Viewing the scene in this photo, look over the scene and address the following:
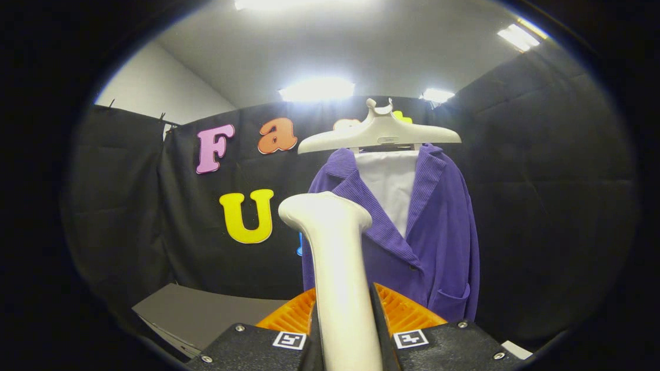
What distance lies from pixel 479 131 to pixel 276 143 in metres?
1.026

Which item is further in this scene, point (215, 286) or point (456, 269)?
point (215, 286)

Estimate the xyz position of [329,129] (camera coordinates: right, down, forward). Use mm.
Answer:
(-10, -349, 1011)

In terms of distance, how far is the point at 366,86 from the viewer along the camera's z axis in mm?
2540

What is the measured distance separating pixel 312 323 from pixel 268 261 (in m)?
0.942

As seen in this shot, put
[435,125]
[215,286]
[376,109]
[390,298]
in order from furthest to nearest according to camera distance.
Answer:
[435,125] > [215,286] > [376,109] > [390,298]

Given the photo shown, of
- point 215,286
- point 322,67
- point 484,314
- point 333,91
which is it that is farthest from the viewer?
point 333,91

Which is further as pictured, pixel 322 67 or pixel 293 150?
pixel 322 67

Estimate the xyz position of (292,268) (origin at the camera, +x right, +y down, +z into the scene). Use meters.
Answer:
(-0.199, 0.475, 0.882)

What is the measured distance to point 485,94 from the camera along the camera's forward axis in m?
0.571

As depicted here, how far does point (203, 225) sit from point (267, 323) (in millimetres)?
1053

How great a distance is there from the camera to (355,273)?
0.368ft

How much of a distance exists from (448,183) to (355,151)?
0.672 feet

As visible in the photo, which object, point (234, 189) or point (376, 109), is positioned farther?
point (234, 189)

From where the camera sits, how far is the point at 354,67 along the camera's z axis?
6.717 ft

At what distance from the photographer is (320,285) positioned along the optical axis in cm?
10.8

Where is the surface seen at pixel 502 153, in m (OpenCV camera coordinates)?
(0.690, -0.178, 0.544)

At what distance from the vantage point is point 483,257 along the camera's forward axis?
61.6 cm

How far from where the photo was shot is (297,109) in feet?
3.397

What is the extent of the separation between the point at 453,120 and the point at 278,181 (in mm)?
1030

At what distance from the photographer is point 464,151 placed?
80.4cm

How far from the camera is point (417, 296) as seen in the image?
0.964 ft

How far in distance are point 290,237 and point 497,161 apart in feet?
3.418
